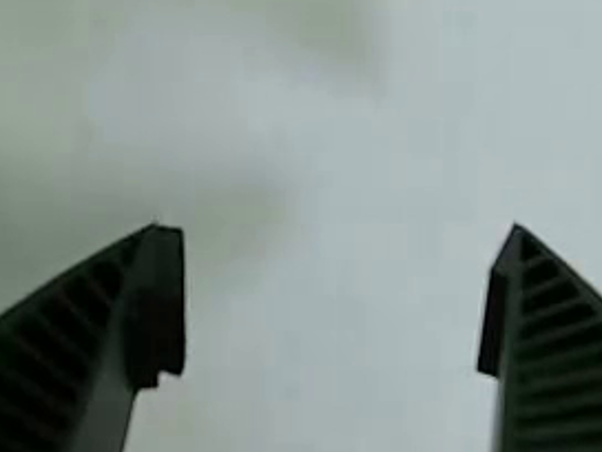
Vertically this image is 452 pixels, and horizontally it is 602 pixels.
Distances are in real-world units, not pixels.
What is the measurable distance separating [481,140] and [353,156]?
0.020 m

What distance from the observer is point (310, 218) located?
0.159m

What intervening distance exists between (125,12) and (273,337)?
58 millimetres

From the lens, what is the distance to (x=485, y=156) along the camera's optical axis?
0.509 feet

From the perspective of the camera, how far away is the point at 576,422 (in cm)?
9.7

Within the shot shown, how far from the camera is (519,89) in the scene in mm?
152

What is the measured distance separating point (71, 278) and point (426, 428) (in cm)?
7.6

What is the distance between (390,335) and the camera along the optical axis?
16.5cm

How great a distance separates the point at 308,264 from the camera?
162 millimetres

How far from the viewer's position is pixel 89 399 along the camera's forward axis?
3.99 inches

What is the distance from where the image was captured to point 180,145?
156mm

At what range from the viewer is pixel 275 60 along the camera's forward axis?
15.1cm

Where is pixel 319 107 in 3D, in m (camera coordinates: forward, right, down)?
(0.154, 0.003, -0.018)

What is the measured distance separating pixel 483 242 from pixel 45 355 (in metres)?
0.077

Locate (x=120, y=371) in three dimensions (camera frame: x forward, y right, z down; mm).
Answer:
(114, -20, 16)

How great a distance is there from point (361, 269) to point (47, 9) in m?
0.064

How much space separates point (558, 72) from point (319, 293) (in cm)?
5.1

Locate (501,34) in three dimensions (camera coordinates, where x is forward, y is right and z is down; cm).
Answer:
(14.9, 3.0, -2.8)
